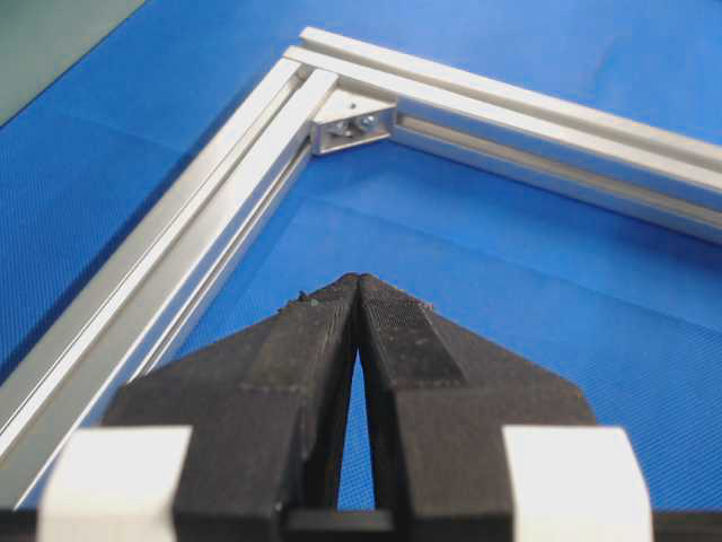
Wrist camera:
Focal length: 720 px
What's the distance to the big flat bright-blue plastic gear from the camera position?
not in the image
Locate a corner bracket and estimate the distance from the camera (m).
(355, 123), 0.309 m
